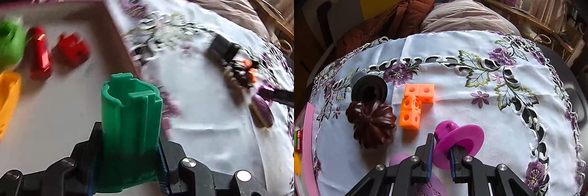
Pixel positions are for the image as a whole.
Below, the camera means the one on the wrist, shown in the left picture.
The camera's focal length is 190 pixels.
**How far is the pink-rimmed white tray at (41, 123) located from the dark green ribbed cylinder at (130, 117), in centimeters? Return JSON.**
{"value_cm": 12.6}

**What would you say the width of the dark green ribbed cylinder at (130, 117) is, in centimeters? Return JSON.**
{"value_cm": 2.7}

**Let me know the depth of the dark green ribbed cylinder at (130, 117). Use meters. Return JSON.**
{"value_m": 0.077}

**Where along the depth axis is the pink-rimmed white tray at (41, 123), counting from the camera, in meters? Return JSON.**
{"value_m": 0.165}

